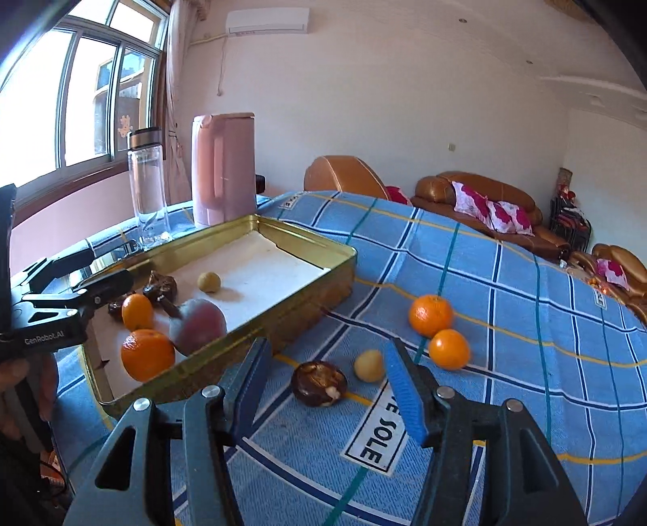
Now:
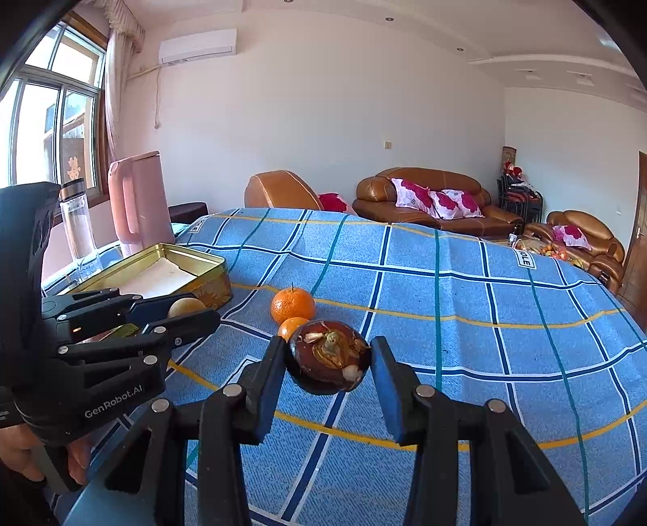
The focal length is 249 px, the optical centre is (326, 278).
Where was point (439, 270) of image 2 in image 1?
[539, 296]
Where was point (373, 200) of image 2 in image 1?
[431, 200]
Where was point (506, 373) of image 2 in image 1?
[585, 399]
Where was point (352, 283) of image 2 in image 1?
[470, 296]
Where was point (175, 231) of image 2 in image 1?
[257, 202]
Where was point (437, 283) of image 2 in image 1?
[537, 309]
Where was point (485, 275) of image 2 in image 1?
[572, 308]
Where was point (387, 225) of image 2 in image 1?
[498, 243]
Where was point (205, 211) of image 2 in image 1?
[264, 185]
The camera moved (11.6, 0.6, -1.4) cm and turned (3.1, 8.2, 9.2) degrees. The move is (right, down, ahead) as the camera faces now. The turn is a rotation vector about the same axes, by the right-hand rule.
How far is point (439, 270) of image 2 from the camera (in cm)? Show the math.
Match in image 1: (539, 296)
Lens distortion: too large to triangulate
Depth by eye ≈ 31.6 cm
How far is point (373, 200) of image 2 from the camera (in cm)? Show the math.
Match in image 1: (431, 200)
Lens distortion: too large to triangulate
Depth by eye ≈ 242.1 cm
